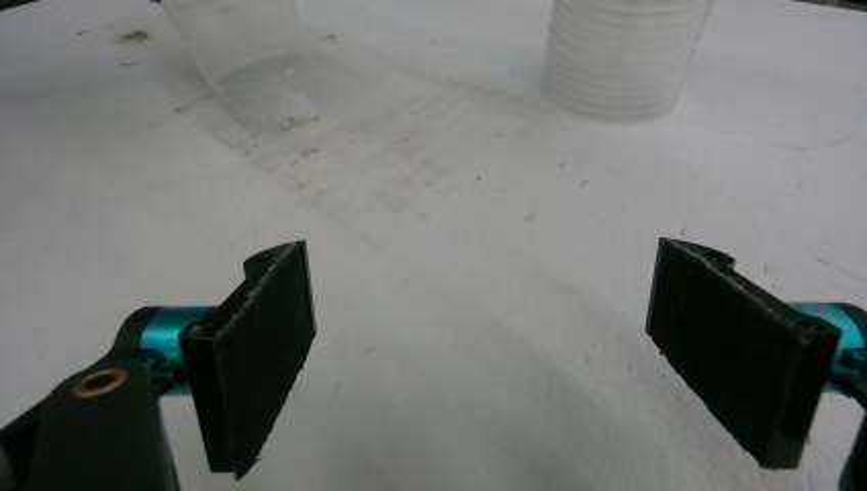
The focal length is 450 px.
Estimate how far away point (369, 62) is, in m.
0.282
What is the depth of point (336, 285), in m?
0.155
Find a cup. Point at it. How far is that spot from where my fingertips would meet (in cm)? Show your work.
Where the fingertips would meet: pixel (468, 271), depth ≈ 11.2 cm
Cup: pixel (622, 41), depth ≈ 19.1 cm
Ahead = object depth − fingertip depth = 19.1 − 11.2 = 7.9 cm
Right of the fingertips ≈ 7.3 cm
Down from the fingertips ≈ -9.4 cm
Distance = √(ahead² + right² + down²) = √(7.9² + 7.3² + (-9.4)²) = 14.3 cm
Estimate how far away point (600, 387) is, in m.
0.124
